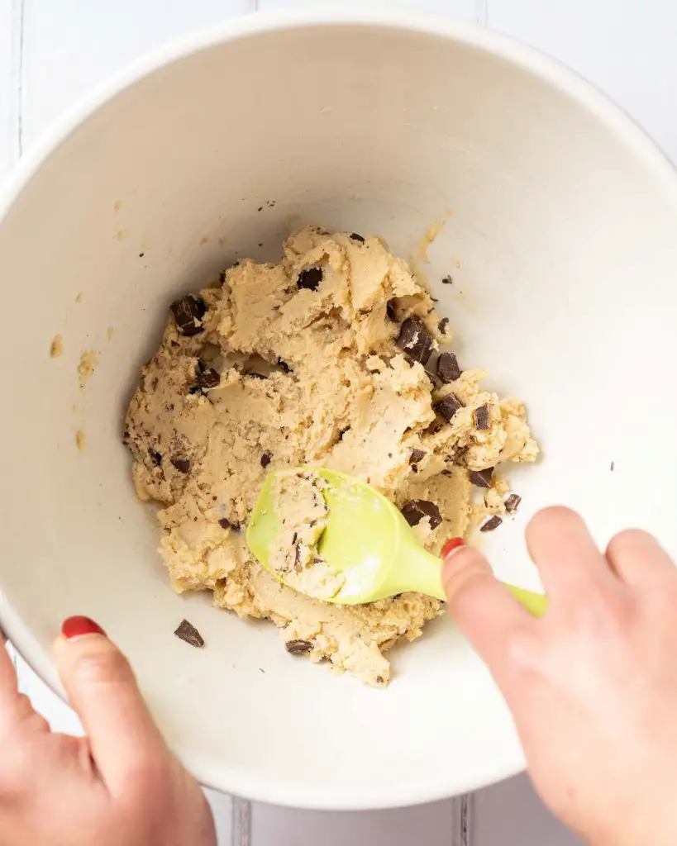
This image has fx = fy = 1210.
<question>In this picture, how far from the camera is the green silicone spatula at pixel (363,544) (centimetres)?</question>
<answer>47.1</answer>
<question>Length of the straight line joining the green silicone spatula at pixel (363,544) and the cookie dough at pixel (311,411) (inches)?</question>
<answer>2.4</answer>
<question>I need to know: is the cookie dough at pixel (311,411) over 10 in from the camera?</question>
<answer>yes</answer>
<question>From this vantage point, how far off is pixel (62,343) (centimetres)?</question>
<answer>44.0</answer>
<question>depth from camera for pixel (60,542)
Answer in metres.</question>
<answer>0.435</answer>
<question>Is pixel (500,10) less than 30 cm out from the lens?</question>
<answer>no</answer>
